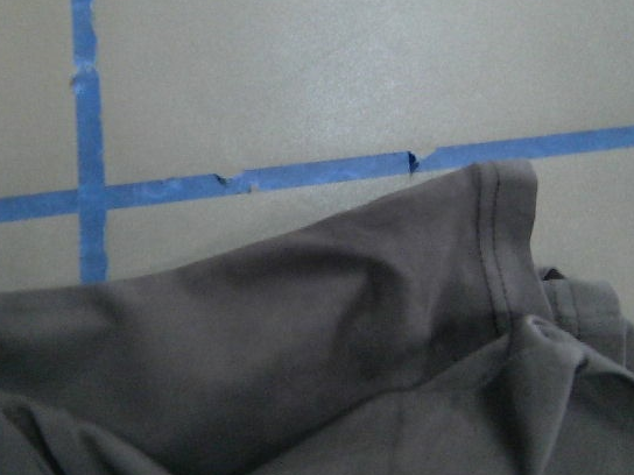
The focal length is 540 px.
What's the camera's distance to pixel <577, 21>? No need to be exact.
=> approx. 26 centimetres
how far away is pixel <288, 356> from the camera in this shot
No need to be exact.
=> approx. 18 centimetres
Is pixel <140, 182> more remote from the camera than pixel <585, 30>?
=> no
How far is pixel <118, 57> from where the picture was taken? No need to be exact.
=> approx. 23 centimetres
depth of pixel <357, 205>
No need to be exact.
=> approx. 21 centimetres
